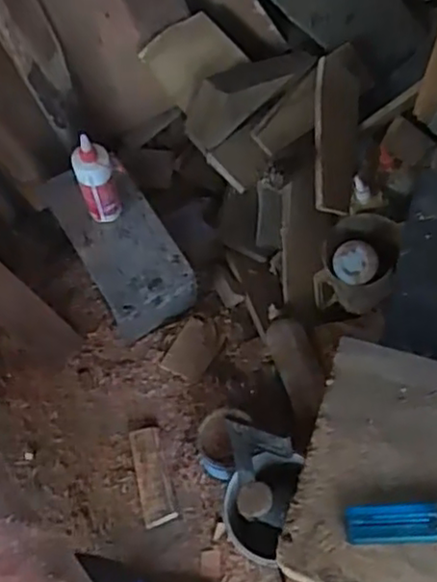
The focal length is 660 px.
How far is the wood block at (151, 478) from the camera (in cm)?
127.2
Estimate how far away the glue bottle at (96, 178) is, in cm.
126.3
